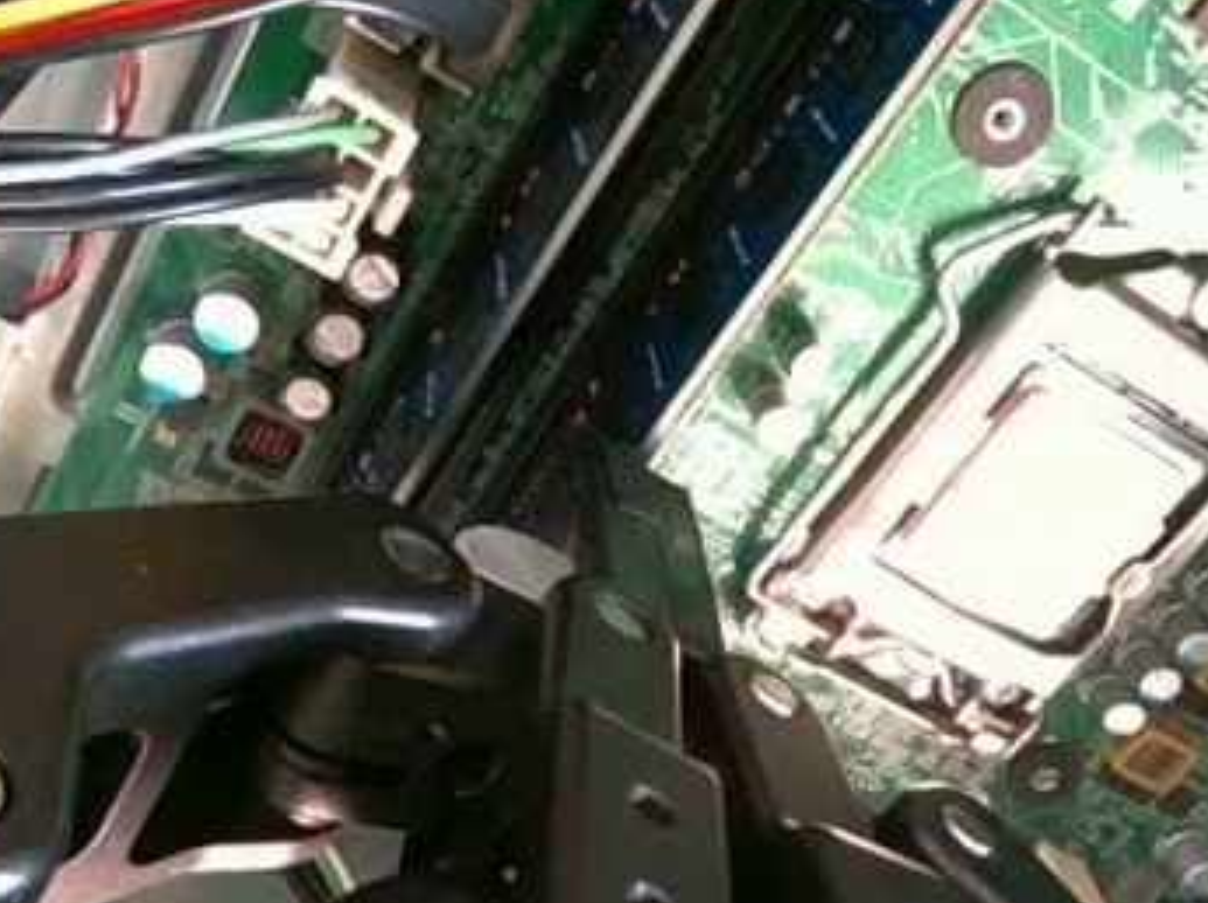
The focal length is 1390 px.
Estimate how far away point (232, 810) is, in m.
0.111
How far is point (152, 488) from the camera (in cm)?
18.9
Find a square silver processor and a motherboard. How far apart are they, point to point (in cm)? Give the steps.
Square silver processor: pixel (1090, 439), depth ≈ 18.1 cm
Motherboard: pixel (1076, 201), depth ≈ 16.8 cm
Difference across the image ≈ 2.8 cm
Depth difference = 18.1 - 16.8 = 1.3 cm
Straight-line distance = √(difference across the image² + depth difference²) = √(2.8² + 1.3²) = 3.1 cm
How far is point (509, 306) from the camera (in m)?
0.150
